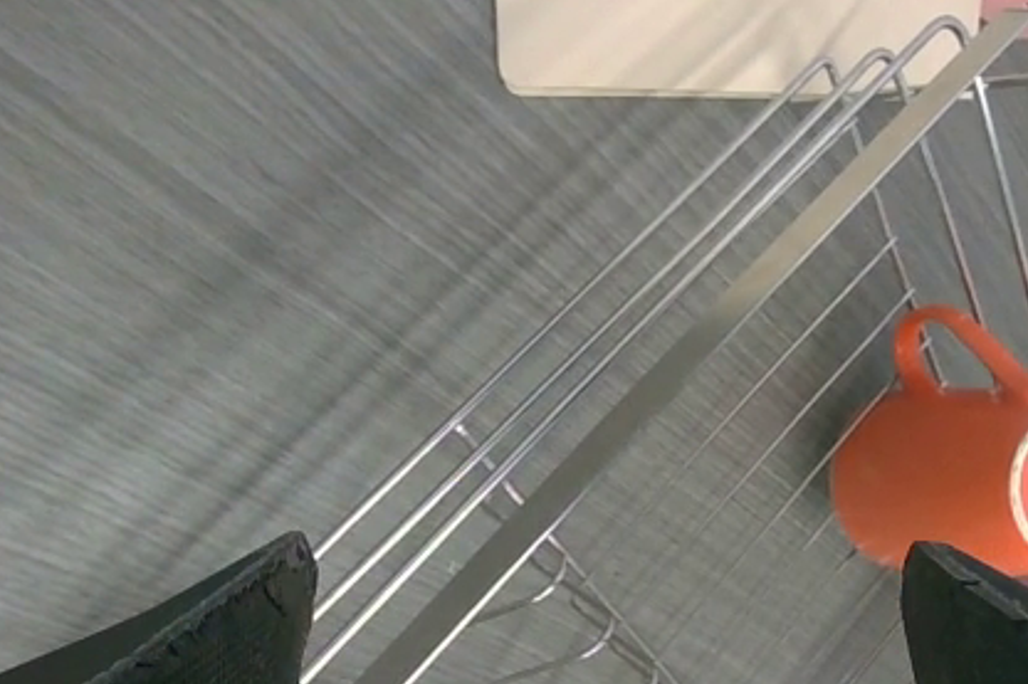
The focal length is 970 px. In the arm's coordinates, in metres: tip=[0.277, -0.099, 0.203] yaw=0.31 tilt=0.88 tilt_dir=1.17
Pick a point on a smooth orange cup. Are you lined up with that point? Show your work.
Smooth orange cup: at (1002, 472)
Going straight down, the gripper lands at: (235, 386)
Error right in the image: about 0.229 m
Error up in the image: about -0.042 m
Image right, in the arm's axes = (cos(yaw), sin(yaw)) = (cos(0.31), sin(0.31)) = (0.952, 0.305)
Image up, in the arm's axes = (-sin(yaw), cos(yaw)) = (-0.305, 0.952)
Move = error right * image right + error up * image up = 0.229 * (0.952, 0.305) + (-0.042) * (-0.305, 0.952) = (0.231, 0.030) m
Goal = tip + move = (0.277, -0.099) + (0.231, 0.030) = (0.508, -0.069) m
Distance to move = sqrt(0.231^2 + 0.030^2) = 0.233 m
Lined up (within 0.02 m)? 0.233 >= 0.02, so no
